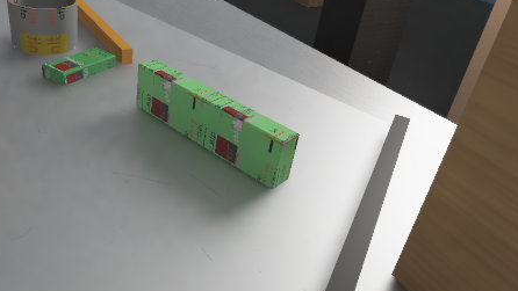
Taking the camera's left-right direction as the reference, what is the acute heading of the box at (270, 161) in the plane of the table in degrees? 38
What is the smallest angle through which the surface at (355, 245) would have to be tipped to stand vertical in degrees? 90
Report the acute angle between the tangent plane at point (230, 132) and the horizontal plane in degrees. 90
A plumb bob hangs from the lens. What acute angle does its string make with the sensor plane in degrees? 31
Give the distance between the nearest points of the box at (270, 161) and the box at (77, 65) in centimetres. 5
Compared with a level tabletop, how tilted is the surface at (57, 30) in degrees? 89
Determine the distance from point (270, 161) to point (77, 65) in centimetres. 17
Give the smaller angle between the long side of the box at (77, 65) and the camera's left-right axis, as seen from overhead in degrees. 62
